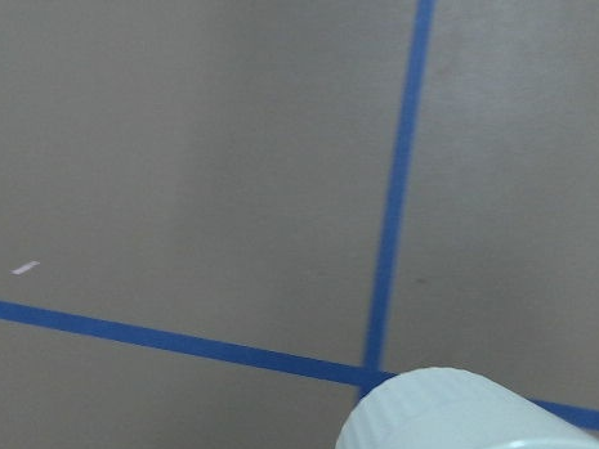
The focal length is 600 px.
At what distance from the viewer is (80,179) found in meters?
0.35

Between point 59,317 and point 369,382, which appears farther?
point 59,317

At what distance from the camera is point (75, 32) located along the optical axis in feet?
1.21

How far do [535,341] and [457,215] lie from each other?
0.253 feet

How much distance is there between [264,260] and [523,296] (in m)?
0.14

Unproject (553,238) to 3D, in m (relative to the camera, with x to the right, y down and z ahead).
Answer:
(0.136, 0.008, 0.320)

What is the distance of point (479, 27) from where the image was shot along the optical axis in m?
0.35

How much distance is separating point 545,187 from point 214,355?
202 millimetres

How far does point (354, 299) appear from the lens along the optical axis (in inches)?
12.67

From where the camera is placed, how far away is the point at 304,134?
1.127ft

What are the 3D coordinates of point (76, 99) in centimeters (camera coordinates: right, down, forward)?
(-13.4, -7.5, 36.0)

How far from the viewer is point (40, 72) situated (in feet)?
1.20

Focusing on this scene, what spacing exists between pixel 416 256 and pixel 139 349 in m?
0.16

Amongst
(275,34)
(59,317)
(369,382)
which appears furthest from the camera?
(275,34)

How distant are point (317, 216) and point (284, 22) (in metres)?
0.12

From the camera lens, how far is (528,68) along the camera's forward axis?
0.34 meters

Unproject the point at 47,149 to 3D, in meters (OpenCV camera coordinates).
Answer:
(-0.150, -0.044, 0.355)

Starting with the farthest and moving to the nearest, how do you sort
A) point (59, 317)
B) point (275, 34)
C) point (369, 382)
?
point (275, 34) → point (59, 317) → point (369, 382)

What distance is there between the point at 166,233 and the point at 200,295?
41 millimetres

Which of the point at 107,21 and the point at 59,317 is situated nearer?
the point at 59,317

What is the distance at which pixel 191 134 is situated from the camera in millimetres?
349

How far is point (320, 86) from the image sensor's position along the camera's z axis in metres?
0.35

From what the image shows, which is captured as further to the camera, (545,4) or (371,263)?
(545,4)
